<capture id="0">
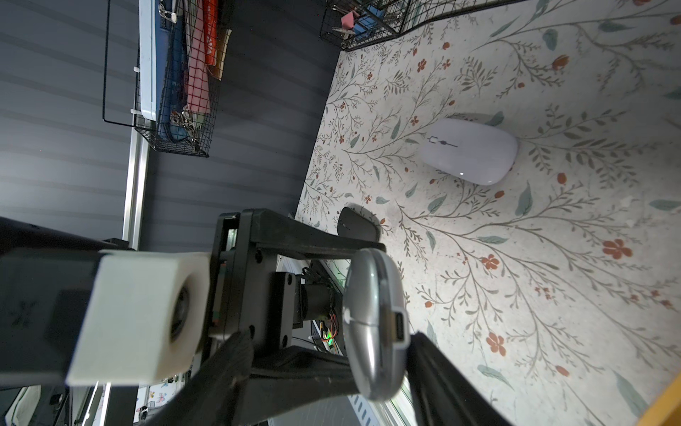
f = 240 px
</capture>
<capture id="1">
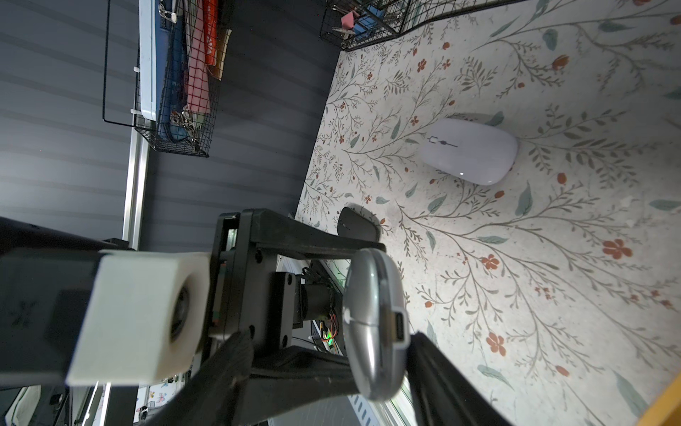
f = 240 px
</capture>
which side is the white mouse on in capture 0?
right
